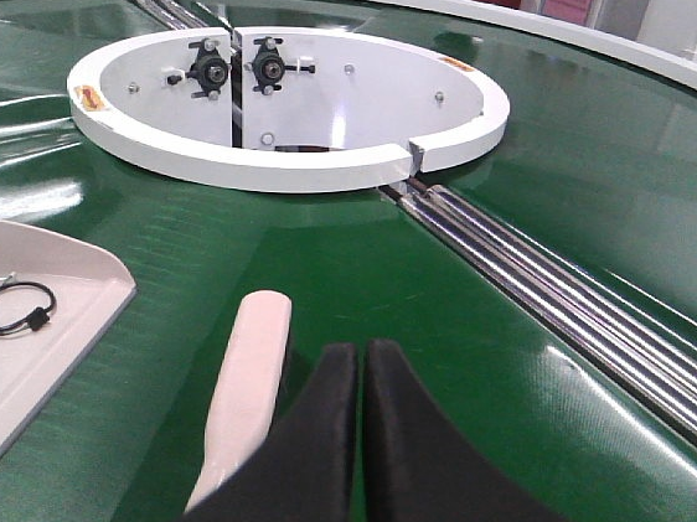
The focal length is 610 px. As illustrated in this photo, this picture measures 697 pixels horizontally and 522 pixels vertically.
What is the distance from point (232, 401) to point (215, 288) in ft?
0.63

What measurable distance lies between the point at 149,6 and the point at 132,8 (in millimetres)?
39

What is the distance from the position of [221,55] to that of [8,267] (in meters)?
0.66

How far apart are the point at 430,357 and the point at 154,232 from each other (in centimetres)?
29.5

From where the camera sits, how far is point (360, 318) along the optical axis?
52.3cm

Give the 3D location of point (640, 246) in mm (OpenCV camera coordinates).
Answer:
(319, -16, 670)

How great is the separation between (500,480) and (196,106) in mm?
1093

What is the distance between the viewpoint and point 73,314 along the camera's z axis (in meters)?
0.49

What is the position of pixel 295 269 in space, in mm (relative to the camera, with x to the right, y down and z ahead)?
(-49, 8, 572)

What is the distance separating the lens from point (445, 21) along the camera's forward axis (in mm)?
1498

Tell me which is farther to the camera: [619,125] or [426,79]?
[426,79]

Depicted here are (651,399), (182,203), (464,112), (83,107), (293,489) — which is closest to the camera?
(293,489)

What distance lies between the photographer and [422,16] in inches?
60.03

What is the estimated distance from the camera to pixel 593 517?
385 mm

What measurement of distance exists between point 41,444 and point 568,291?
1.476ft

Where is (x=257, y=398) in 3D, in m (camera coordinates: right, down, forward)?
(-0.053, 0.081, 0.366)

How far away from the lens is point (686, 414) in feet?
1.52

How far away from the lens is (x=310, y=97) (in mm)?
1178

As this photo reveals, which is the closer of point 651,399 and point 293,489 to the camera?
point 293,489

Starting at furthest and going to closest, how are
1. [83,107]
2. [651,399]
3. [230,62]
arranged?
[230,62], [83,107], [651,399]

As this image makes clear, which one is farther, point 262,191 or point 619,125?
point 619,125

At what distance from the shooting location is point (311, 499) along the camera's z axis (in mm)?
69

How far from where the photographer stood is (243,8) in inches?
55.94
